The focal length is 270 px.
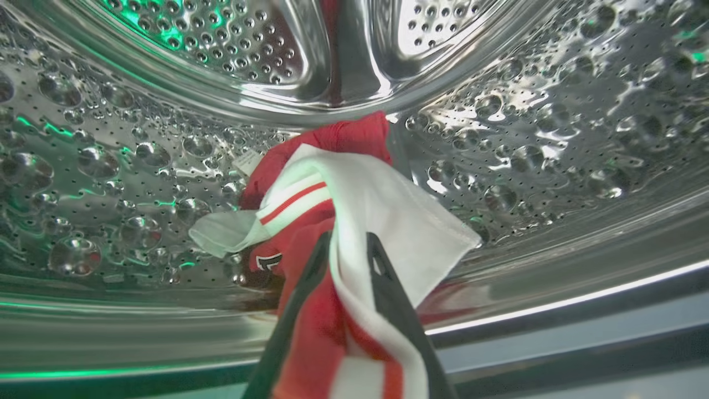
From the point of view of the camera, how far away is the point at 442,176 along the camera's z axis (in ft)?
0.843

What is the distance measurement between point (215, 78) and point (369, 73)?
0.518 ft

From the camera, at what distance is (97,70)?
220mm

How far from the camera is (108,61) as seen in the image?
226 mm

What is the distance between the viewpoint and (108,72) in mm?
226

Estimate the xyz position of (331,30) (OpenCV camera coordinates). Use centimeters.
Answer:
(-2.0, -15.4, 24.7)

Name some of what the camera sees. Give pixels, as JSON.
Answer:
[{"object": "steel drum", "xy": [139, 166]}]

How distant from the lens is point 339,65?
279mm

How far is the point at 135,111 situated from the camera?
0.237m

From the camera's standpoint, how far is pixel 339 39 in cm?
25.5

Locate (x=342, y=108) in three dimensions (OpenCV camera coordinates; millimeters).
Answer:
(-13, -102, 312)

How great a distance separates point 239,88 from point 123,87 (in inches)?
3.89

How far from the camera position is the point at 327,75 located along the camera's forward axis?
11.27 inches
